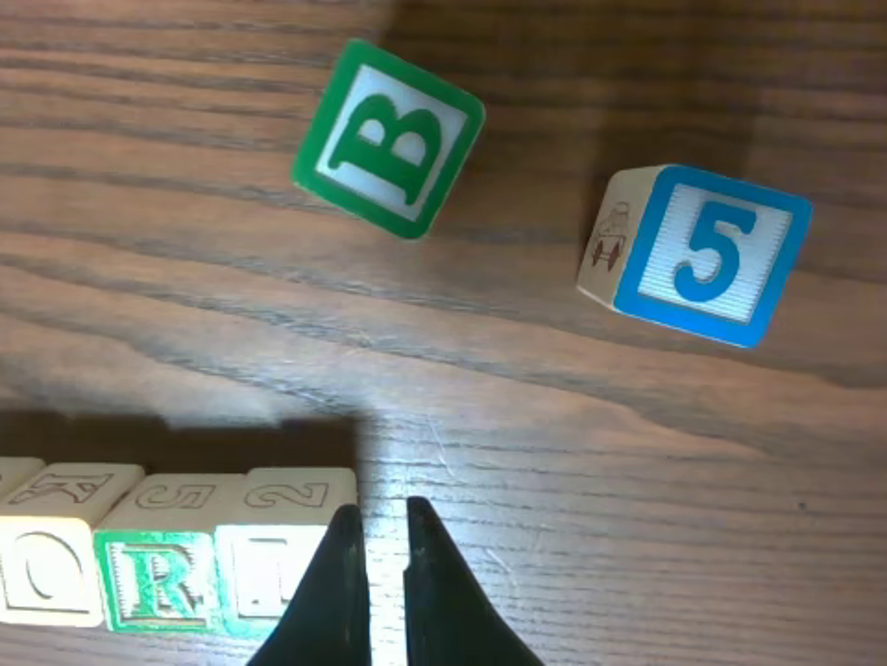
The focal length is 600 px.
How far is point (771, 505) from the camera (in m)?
0.155
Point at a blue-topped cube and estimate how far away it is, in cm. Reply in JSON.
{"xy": [697, 232], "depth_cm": 11.5}
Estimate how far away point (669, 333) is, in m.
0.148
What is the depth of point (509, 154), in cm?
14.4
